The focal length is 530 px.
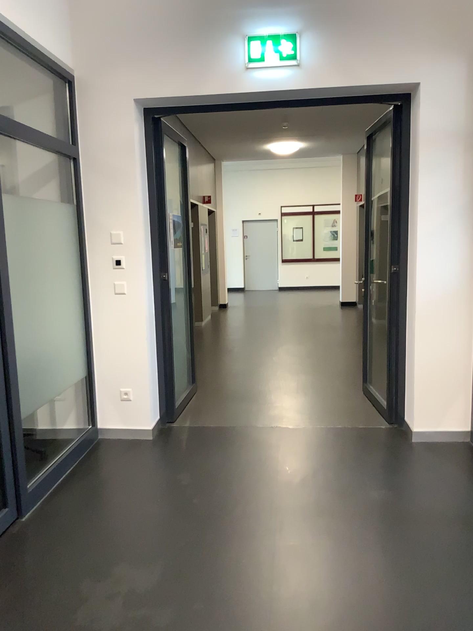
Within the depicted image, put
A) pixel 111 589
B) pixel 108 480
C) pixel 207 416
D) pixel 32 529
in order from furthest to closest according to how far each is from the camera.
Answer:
pixel 207 416
pixel 108 480
pixel 32 529
pixel 111 589

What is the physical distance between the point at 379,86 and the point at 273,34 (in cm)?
78

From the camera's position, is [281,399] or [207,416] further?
[281,399]

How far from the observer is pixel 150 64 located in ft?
11.8

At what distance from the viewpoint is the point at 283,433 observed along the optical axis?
13.0 ft

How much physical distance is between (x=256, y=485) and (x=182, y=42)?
115 inches

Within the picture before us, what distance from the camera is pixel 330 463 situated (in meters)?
3.43

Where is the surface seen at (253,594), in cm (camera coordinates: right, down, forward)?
(7, 117, 220)

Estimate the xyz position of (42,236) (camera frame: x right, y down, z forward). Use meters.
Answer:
(-1.39, -0.55, 3.74)

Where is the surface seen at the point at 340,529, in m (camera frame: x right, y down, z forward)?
(0.52, 1.09, 2.66)

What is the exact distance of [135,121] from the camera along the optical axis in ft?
11.9

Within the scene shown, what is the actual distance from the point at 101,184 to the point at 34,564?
245 cm

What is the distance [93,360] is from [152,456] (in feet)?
2.82

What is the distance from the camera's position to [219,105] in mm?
3721

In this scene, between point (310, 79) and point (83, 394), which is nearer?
point (310, 79)

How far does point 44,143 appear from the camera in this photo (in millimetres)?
3162

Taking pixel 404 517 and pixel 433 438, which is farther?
pixel 433 438

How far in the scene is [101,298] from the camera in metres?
3.87

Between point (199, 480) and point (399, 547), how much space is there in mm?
1248

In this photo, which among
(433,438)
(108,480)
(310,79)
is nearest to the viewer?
(108,480)

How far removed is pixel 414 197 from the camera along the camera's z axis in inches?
142

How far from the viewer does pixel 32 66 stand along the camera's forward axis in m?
3.63

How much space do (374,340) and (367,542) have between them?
7.33 feet
